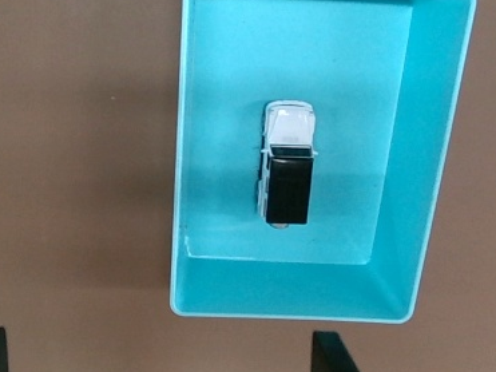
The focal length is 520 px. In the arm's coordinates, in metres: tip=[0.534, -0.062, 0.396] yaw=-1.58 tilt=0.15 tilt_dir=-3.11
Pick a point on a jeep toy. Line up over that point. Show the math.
Jeep toy: pixel (288, 181)
Going straight down, the gripper lands at: (180, 133)
Error right in the picture ~ 0.104 m
Error up in the picture ~ -0.056 m
Picture right, in the arm's axes = (cos(yaw), sin(yaw)) = (cos(-1.58), sin(-1.58)) = (-0.009, -1.000)
Picture up, in the arm's axes = (-sin(yaw), cos(yaw)) = (1.000, -0.009)
Move = error right * picture right + error up * picture up = 0.104 * (-0.009, -1.000) + (-0.056) * (1.000, -0.009) = (-0.057, -0.103) m
New position = tip + move = (0.534, -0.062) + (-0.057, -0.103) = (0.477, -0.165) m
Distance to move = sqrt((-0.057)**2 + (-0.103)**2) = 0.118 m
Lined up before moving (within 0.02 m)? 0.118 >= 0.02, so no
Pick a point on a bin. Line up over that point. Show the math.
Bin: pixel (432, 141)
Going straight down, the gripper lands at: (180, 133)
Error right in the picture ~ 0.231 m
Error up in the picture ~ -0.013 m
Picture right, in the arm's axes = (cos(yaw), sin(yaw)) = (cos(-1.58), sin(-1.58)) = (-0.009, -1.000)
Picture up, in the arm's axes = (-sin(yaw), cos(yaw)) = (1.000, -0.009)
Move = error right * picture right + error up * picture up = 0.231 * (-0.009, -1.000) + (-0.013) * (1.000, -0.009) = (-0.015, -0.231) m
New position = tip + move = (0.534, -0.062) + (-0.015, -0.231) = (0.519, -0.293) m
Distance to move = sqrt((-0.015)**2 + (-0.231)**2) = 0.231 m
Lined up before moving (within 0.02 m)? 0.231 >= 0.02, so no
